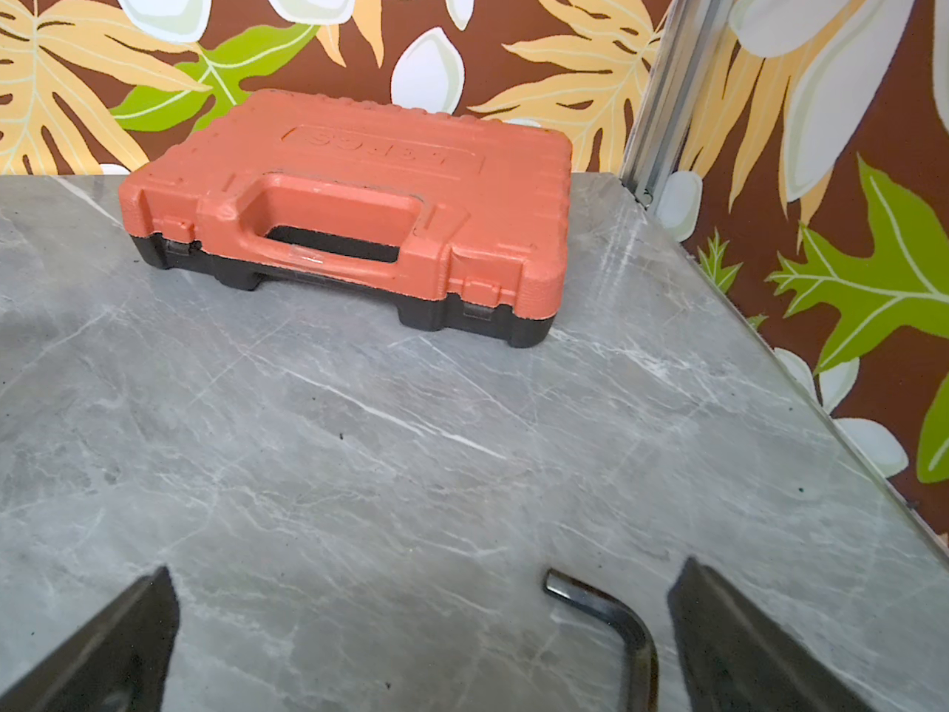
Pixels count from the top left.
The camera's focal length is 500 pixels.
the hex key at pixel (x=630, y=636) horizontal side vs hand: Right
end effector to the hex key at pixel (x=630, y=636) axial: 5 centimetres
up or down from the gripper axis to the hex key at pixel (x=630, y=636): Down
